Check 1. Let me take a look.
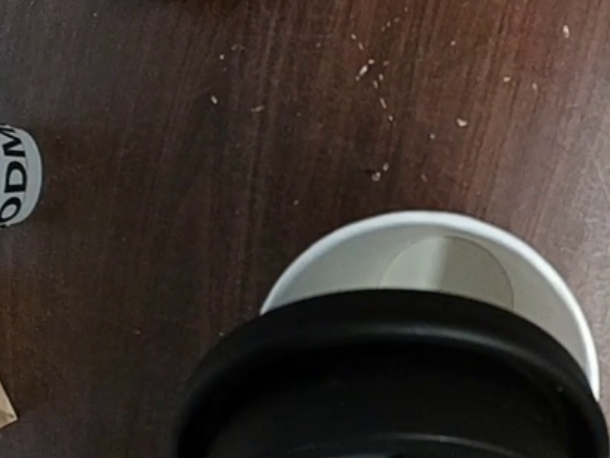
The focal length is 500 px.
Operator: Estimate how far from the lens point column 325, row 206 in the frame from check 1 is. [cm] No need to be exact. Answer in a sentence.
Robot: Point column 325, row 206 in the frame from check 1 sits 23 cm from the camera.
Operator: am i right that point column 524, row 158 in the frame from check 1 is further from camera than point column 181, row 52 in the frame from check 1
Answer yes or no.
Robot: No.
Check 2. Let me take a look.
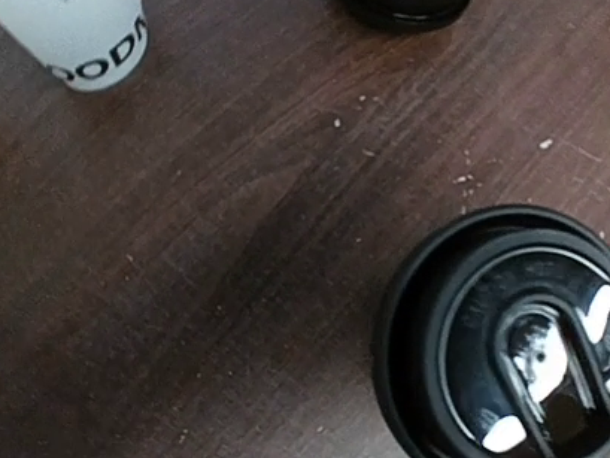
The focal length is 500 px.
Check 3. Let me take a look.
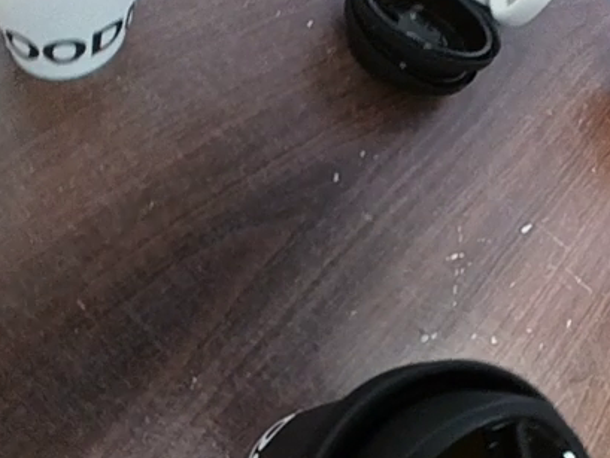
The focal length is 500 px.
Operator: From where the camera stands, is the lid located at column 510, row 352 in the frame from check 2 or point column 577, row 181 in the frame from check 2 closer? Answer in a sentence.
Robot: Between the lid located at column 510, row 352 in the frame from check 2 and point column 577, row 181 in the frame from check 2, the one closer to the camera is the lid located at column 510, row 352 in the frame from check 2.
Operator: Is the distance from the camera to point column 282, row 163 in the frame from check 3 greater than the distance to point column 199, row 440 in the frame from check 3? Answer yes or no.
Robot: Yes.
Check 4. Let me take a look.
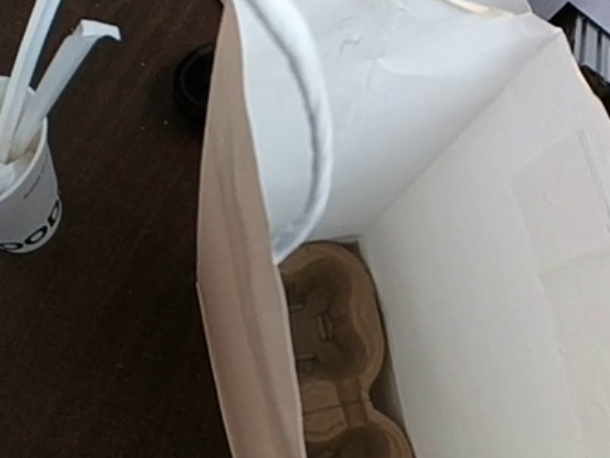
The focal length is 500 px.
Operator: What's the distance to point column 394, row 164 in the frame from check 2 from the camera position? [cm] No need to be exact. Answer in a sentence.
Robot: The estimated depth of point column 394, row 164 in the frame from check 2 from the camera is 27 cm.
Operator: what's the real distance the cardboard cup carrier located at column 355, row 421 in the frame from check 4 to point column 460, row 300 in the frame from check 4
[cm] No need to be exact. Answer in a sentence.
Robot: As the crow flies, the cardboard cup carrier located at column 355, row 421 in the frame from check 4 to point column 460, row 300 in the frame from check 4 is 11 cm.
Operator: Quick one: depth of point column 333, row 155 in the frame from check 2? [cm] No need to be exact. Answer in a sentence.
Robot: The distance from the camera to point column 333, row 155 in the frame from check 2 comes out to 27 cm.
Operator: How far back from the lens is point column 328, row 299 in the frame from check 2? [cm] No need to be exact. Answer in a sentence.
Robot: From where the picture was taken, point column 328, row 299 in the frame from check 2 is about 25 cm away.
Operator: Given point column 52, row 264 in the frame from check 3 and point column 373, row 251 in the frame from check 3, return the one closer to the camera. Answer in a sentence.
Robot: Measured from the camera, the closer of point column 52, row 264 in the frame from check 3 and point column 373, row 251 in the frame from check 3 is point column 52, row 264 in the frame from check 3.
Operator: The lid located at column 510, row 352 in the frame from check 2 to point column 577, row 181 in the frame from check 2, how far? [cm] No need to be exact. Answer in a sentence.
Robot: The lid located at column 510, row 352 in the frame from check 2 and point column 577, row 181 in the frame from check 2 are 20 cm apart.
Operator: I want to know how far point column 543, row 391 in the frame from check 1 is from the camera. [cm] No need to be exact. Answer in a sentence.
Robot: The range from the camera to point column 543, row 391 in the frame from check 1 is 7 cm.
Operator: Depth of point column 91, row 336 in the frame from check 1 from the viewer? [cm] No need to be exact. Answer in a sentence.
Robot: In camera coordinates, point column 91, row 336 in the frame from check 1 has a depth of 28 cm.
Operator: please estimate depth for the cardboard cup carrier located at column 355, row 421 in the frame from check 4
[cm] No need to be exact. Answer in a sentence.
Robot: The cardboard cup carrier located at column 355, row 421 in the frame from check 4 lies at roughly 30 cm from the camera.
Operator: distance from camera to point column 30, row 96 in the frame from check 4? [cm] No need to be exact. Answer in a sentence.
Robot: Seen from the camera, point column 30, row 96 in the frame from check 4 lies at a depth of 26 cm.
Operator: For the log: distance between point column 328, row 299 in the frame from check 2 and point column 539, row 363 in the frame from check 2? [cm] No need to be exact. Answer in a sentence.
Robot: The estimated distance from point column 539, row 363 in the frame from check 2 to point column 328, row 299 in the frame from check 2 is 14 cm.
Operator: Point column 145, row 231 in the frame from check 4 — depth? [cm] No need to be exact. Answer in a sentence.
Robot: The picture puts point column 145, row 231 in the frame from check 4 at a depth of 36 cm.
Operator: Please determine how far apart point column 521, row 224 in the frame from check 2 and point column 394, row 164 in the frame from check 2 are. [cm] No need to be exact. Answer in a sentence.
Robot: The Euclidean distance from point column 521, row 224 in the frame from check 2 to point column 394, row 164 in the frame from check 2 measures 14 cm.
